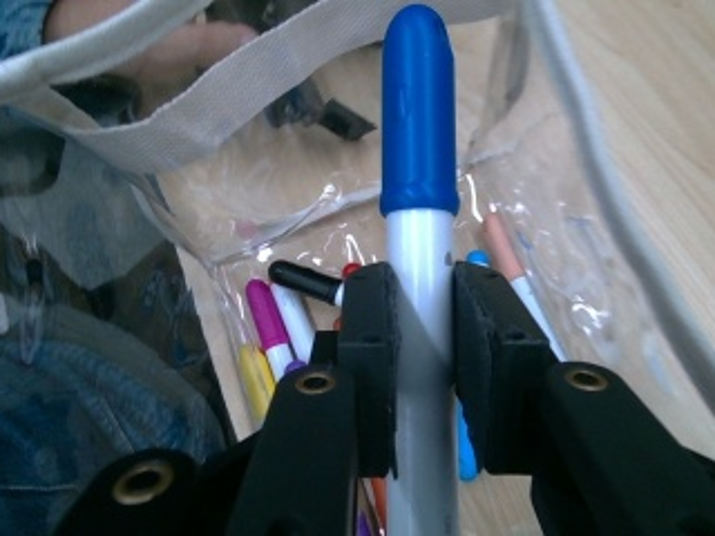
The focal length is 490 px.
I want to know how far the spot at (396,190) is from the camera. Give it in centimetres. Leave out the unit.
11.5

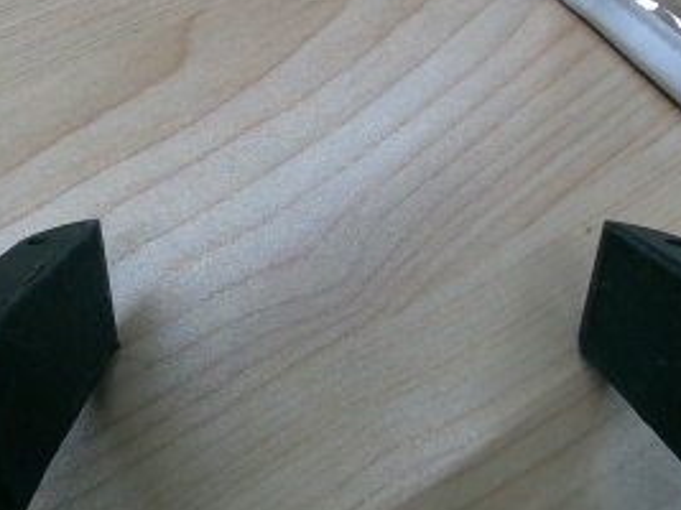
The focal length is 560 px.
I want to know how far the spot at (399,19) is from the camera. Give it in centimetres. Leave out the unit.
13.3

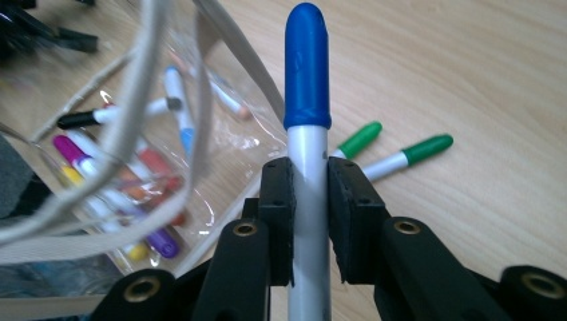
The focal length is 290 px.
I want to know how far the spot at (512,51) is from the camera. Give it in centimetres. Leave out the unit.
29.3

